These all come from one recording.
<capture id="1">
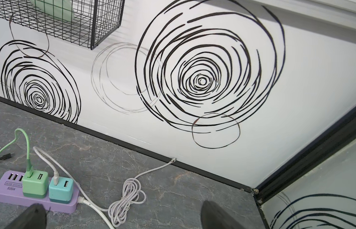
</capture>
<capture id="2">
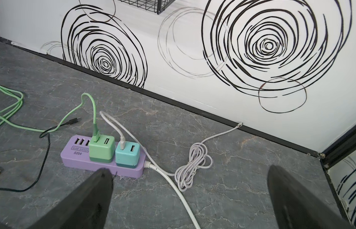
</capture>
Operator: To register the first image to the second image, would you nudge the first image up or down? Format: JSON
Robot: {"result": "up"}
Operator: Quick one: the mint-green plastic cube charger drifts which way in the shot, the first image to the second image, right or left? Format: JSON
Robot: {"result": "right"}
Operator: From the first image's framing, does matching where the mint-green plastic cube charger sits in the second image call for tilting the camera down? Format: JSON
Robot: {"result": "yes"}
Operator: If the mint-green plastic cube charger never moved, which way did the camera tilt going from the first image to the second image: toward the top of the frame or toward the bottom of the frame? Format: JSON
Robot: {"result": "toward the bottom of the frame"}
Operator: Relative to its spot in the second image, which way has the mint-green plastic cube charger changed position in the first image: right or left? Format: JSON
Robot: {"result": "left"}
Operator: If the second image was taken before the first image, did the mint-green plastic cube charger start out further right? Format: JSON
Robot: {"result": "yes"}
